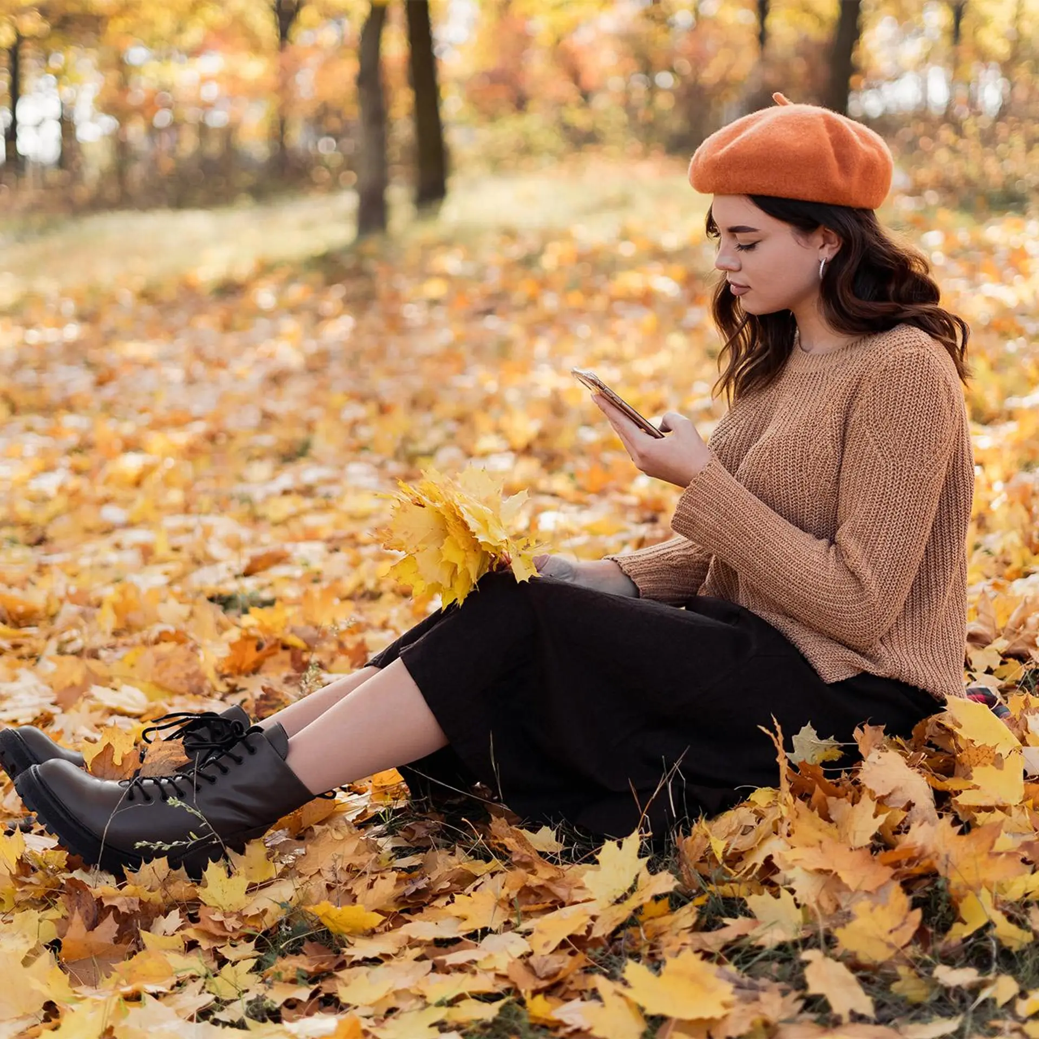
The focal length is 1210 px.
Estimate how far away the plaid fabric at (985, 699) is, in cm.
253.7
